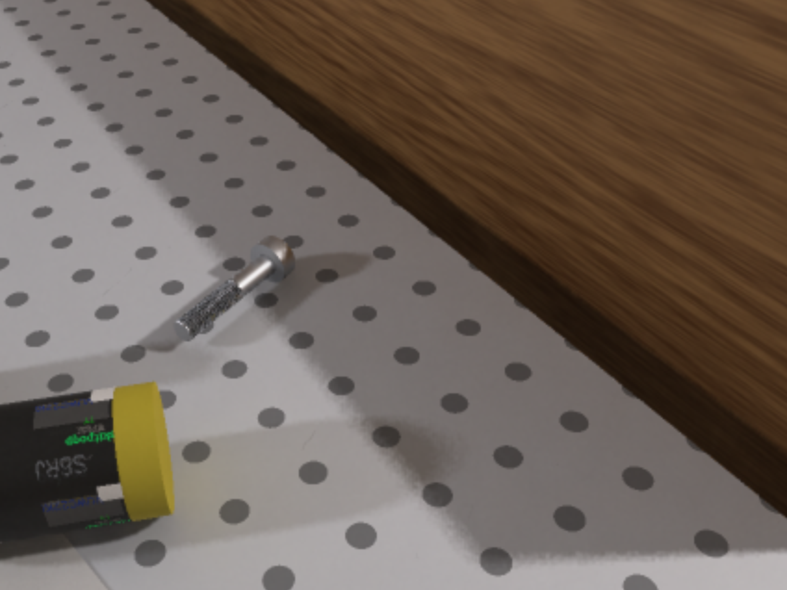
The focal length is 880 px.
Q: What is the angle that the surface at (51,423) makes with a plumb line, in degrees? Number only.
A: 83
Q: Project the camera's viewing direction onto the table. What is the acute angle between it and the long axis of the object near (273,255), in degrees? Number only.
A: 32
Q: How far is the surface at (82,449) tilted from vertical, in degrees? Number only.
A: 56
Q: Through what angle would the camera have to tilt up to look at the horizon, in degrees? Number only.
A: 40
